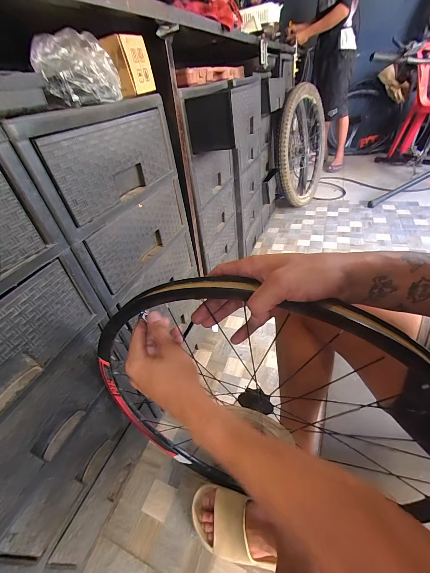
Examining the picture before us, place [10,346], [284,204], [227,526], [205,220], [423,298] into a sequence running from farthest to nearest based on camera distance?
[284,204] → [205,220] → [227,526] → [10,346] → [423,298]

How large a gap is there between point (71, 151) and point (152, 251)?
27.5cm

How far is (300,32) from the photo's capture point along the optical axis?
1.854 meters

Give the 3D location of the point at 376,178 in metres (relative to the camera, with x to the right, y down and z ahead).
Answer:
(1.334, -0.889, 2.049)

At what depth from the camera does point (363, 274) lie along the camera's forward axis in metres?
0.236

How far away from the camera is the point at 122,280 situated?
51.6 centimetres

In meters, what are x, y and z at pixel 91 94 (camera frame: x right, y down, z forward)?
(-0.195, -0.303, 0.392)

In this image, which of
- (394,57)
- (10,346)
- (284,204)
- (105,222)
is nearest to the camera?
(10,346)

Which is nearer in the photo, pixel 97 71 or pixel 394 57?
pixel 97 71

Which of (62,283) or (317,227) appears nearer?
(62,283)

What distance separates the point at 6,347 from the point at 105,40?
0.491 meters

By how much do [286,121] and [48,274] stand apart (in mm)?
1500

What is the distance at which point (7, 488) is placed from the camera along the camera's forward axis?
14.24 inches

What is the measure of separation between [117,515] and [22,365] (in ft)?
1.606

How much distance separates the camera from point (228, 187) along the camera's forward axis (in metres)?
1.026

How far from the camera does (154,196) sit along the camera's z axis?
0.572 m

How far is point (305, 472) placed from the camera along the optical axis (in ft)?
0.778

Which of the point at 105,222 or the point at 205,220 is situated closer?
the point at 105,222

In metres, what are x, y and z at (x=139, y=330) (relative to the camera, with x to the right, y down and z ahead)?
(-0.103, 0.060, 0.340)

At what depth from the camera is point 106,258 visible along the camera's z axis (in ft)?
1.520

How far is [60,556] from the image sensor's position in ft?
1.548

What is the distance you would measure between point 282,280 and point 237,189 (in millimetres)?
961

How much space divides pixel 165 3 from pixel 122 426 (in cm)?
86.9
